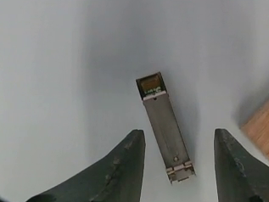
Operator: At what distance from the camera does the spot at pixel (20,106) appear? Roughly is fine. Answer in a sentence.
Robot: The spot at pixel (20,106) is at a depth of 176 mm.
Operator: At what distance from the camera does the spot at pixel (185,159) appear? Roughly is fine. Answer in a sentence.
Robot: The spot at pixel (185,159) is at a depth of 166 mm.
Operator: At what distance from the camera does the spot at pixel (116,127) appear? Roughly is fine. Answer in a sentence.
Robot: The spot at pixel (116,127) is at a depth of 172 mm.
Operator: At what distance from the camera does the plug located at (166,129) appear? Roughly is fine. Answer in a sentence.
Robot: The plug located at (166,129) is at a depth of 166 mm.
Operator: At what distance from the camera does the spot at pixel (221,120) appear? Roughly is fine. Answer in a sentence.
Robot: The spot at pixel (221,120) is at a depth of 166 mm.
